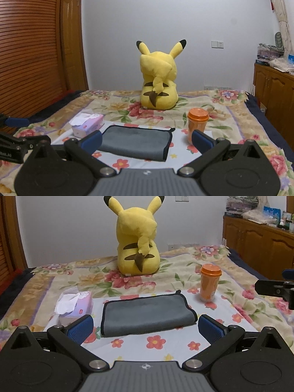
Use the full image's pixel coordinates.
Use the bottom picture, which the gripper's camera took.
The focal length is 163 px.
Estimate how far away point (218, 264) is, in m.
0.992
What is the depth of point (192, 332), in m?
0.460
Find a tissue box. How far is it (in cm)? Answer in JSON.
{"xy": [77, 305], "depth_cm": 49.3}
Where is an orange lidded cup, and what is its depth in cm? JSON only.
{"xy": [209, 284], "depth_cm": 56.6}
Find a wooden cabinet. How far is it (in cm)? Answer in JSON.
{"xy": [272, 249], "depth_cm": 116.4}
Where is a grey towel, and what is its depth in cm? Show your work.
Pixel: (149, 314)
Endpoints: (101, 321), (190, 307)
Span in the image = √((190 − 101)² + (321 − 307)²) = 90 px
True span ≈ 30.1 cm
Depth = focal length × true span ÷ span in the image = 163 × 30.1 ÷ 90 = 54.5 cm
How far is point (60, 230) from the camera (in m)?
1.594
